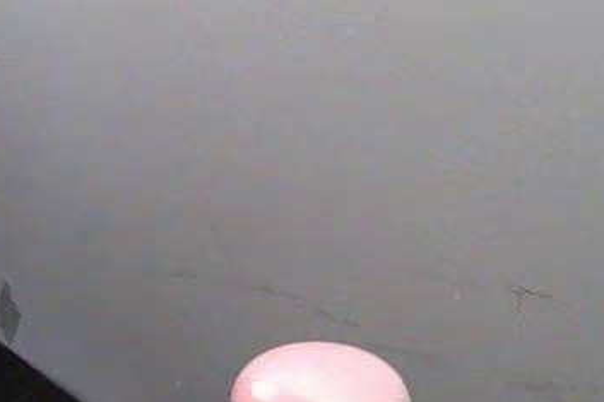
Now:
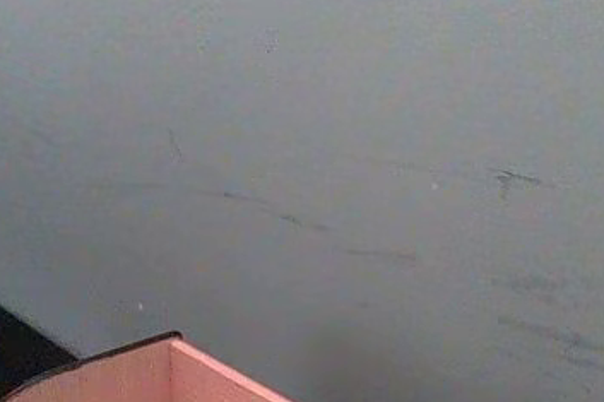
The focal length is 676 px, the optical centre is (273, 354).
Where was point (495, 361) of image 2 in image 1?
out of view
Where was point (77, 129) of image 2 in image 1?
[126, 219]
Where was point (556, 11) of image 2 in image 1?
[561, 152]
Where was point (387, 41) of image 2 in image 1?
[412, 166]
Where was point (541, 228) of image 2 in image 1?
[550, 337]
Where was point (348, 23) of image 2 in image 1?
[377, 147]
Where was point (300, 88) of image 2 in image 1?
[333, 199]
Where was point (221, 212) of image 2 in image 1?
[256, 303]
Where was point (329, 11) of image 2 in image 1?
[361, 136]
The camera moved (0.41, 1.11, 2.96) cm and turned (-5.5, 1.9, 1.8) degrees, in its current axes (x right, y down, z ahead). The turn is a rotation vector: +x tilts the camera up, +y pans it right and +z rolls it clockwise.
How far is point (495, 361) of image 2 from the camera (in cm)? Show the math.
Same point in image 1: out of view, so can't triangulate
Depth by eye ~ 30.9 cm
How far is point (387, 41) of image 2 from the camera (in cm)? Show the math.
Same point in image 1: (412, 166)
Lens distortion: small
Without the rotation = (412, 166) rotated by (5.5, -1.9, -1.8) degrees = (386, 91)
Shift in y = 91 - 41 = 50 px
Pixels from centre = 91 - 354 = -263 px
Depth = (focal length * move down - pixels from centre * move ahead) / shift = (676 * 1.11 - (-263) * 2.96) / 50 = (750.36 - (-778.48)) / 50 = 1528.84 / 50 = 30.6 cm
